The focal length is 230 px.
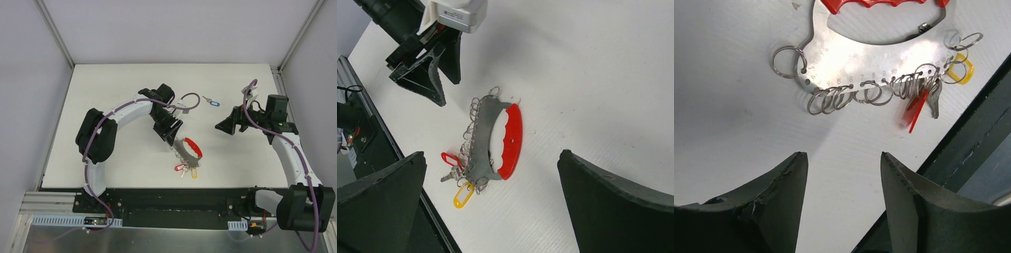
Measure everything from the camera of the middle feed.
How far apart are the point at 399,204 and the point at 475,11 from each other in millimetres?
180

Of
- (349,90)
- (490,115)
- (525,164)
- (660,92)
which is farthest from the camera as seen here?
(349,90)

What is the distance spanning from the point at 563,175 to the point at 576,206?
0.079 ft

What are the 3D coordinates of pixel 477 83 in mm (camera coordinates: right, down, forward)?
(-51, -78, 413)

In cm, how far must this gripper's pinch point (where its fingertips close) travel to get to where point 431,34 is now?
17.1

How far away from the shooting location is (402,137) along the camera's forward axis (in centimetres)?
48.0

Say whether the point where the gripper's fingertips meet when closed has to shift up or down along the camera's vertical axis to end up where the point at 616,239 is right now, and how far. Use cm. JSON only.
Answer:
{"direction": "down", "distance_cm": 2.1}

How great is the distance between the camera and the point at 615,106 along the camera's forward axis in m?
0.294

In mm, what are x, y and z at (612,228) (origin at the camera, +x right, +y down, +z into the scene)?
(39, 37, 84)

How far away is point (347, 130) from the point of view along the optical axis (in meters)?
0.570

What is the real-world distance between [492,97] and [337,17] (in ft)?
2.010

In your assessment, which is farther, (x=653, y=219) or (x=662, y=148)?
(x=662, y=148)

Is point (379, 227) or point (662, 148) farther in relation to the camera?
point (662, 148)

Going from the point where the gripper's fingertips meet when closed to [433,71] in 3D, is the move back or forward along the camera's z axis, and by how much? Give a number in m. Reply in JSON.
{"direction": "forward", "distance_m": 0.121}

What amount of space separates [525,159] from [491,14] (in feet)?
0.946

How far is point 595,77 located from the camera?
314mm

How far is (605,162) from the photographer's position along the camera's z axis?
0.931ft

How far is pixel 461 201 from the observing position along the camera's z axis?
14.49 inches

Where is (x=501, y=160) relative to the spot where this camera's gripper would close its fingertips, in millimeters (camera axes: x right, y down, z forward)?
(3, 33, 203)

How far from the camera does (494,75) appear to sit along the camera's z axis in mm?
398

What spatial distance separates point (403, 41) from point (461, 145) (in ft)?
0.629

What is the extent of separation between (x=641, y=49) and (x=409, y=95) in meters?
0.443

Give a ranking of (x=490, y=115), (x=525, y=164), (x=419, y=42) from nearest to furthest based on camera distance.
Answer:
(x=419, y=42), (x=525, y=164), (x=490, y=115)

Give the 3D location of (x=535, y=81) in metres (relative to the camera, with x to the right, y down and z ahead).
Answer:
(0.046, -0.070, 0.356)

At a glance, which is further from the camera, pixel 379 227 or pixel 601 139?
pixel 601 139

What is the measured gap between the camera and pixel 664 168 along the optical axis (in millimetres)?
255

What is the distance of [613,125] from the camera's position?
0.950ft
